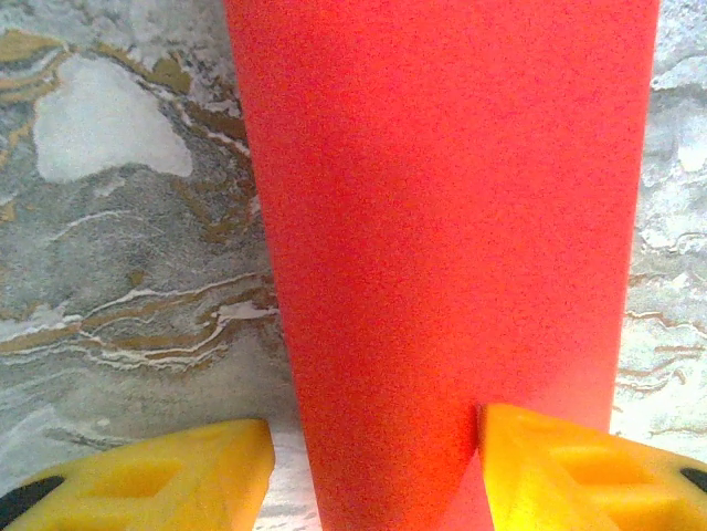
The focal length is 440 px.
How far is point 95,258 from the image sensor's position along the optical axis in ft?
0.229

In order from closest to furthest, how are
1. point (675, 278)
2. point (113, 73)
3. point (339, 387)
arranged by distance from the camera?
point (113, 73) < point (339, 387) < point (675, 278)

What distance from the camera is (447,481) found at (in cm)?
10.3

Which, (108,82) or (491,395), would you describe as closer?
(108,82)

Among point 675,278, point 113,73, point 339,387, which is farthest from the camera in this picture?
point 675,278

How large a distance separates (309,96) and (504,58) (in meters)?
0.038

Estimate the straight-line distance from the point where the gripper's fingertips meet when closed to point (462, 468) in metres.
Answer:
0.029

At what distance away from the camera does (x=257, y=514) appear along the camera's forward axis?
0.095 metres

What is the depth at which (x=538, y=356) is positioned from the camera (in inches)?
4.12

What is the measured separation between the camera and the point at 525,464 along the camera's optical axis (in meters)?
0.068

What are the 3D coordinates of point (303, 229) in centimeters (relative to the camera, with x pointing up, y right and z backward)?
(0.6, -0.9, -7.4)

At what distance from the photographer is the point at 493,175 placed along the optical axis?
0.084 metres

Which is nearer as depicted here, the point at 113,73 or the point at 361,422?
the point at 113,73

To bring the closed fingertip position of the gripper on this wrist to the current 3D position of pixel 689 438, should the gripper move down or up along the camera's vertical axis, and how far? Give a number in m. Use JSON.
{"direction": "down", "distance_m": 0.023}

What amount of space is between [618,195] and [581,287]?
23 mm

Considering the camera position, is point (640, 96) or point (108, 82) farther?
point (640, 96)

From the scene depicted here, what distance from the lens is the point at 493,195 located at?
0.086m

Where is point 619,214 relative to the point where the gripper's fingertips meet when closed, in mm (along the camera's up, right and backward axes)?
(47, 60, -9)

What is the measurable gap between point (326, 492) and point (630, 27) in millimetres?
119

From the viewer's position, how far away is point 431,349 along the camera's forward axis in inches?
3.53

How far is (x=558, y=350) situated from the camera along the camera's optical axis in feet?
0.351

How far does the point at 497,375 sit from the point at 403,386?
0.083ft

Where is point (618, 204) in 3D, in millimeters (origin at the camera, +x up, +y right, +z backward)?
(14, 60, -100)

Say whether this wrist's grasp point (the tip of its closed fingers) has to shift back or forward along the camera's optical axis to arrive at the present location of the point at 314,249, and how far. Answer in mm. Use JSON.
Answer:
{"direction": "back", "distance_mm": 17}

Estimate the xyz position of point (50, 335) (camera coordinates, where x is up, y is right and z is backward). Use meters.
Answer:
(-0.012, -0.051, -0.071)

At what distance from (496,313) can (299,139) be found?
5.6cm
